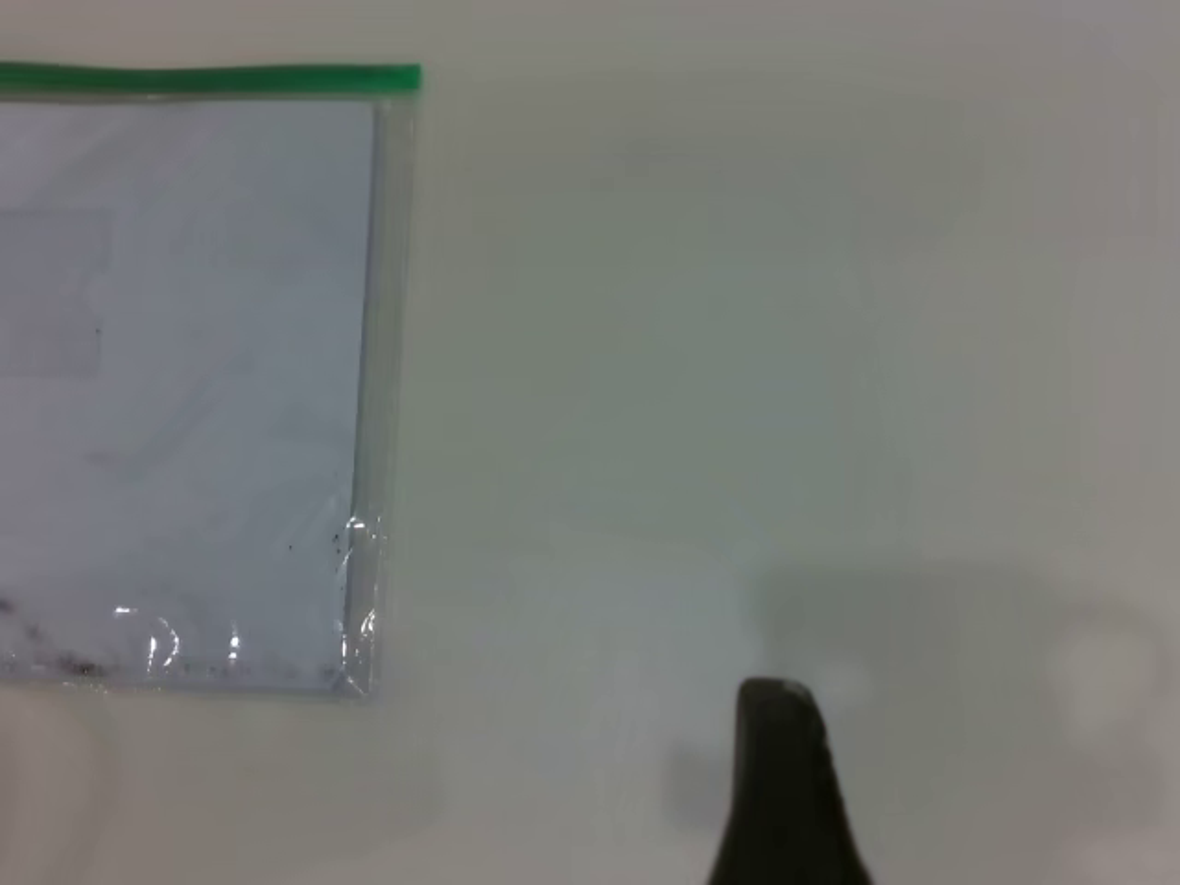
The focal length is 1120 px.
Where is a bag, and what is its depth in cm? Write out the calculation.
Position in the image: (185, 369)
Edge pixels: (206, 689), (209, 70)
Span in the image = √((209 − 206)² + (689 − 70)²) = 619 px
Physical span ≈ 23.8 cm
Distance from the camera = focal length × physical span / span in the image = 1120 × 23.8 / 619 = 43.1 cm
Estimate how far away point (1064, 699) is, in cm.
38.0
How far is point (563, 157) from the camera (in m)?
0.43
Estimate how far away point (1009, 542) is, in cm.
39.0
